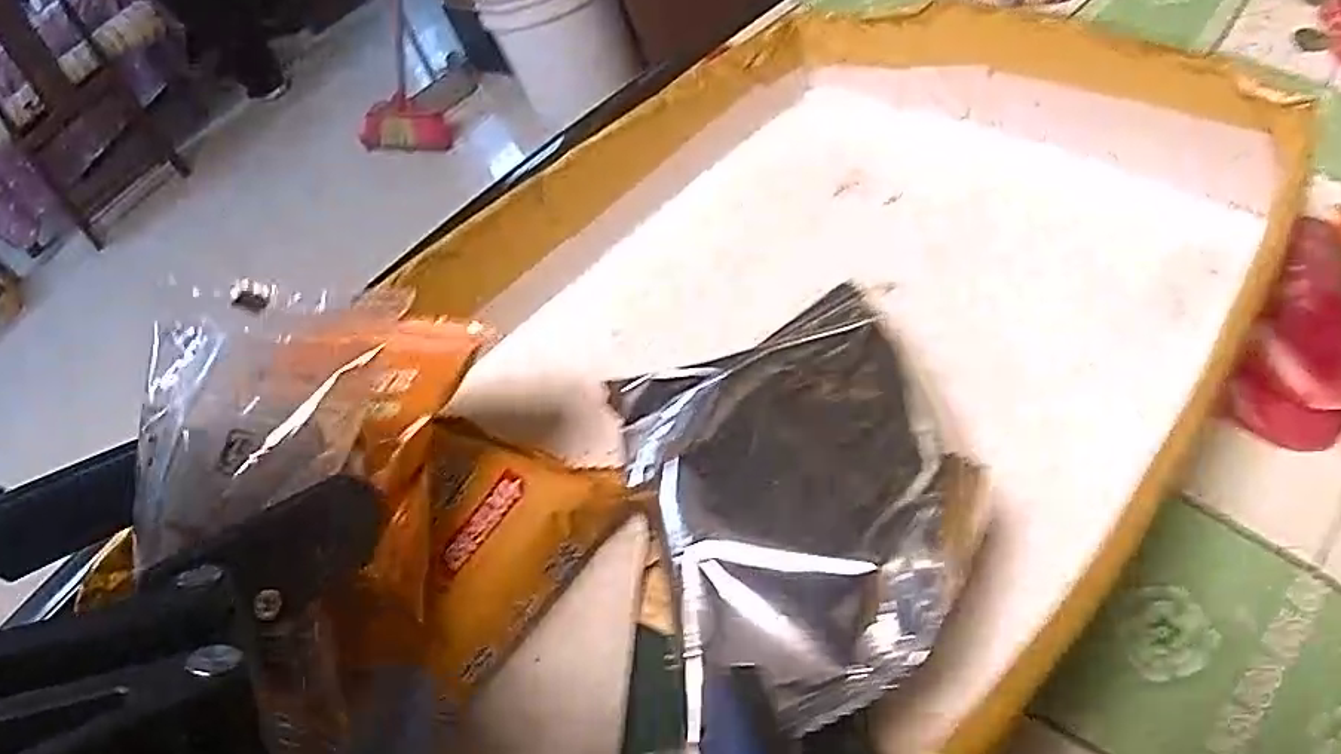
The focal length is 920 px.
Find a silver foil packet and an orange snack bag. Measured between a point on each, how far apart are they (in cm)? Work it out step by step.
Silver foil packet: at (824, 532), depth ≈ 15.4 cm
Orange snack bag: at (520, 518), depth ≈ 19.9 cm
Gap across the image ≈ 5.5 cm
Depth gap = 19.9 − 15.4 = 4.5 cm
Total distance = √(gap across the image² + depth gap²) = √(5.5² + 4.5²) = 7.1 cm
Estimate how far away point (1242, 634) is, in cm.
13.7
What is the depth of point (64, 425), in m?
2.006
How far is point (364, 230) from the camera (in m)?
1.996
